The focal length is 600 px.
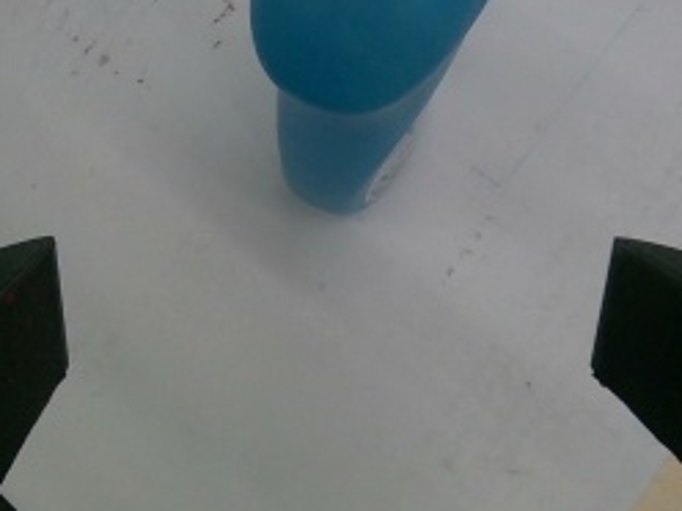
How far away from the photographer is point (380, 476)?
264 millimetres

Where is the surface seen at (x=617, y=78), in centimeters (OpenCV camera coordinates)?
(12.6, -8.2, 28.6)

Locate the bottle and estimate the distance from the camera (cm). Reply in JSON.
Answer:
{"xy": [378, 23], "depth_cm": 11.7}

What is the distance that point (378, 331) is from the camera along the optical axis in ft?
0.889

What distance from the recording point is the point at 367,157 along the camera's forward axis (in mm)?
186

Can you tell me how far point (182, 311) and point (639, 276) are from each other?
214 mm

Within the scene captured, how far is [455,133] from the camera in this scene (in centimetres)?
28.1

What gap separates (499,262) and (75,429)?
20.5cm

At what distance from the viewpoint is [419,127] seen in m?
0.281

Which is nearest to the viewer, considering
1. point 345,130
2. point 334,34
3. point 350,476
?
point 334,34

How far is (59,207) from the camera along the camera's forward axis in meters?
0.273

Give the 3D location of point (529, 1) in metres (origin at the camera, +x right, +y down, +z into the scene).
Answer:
(0.088, -0.121, 0.289)

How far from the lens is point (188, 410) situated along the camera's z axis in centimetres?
26.5

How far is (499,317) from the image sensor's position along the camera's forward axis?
0.273 metres

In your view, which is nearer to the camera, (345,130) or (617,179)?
(345,130)

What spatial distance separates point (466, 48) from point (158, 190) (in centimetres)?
16.0

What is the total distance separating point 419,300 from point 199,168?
0.388 ft

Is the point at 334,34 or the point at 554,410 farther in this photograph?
the point at 554,410
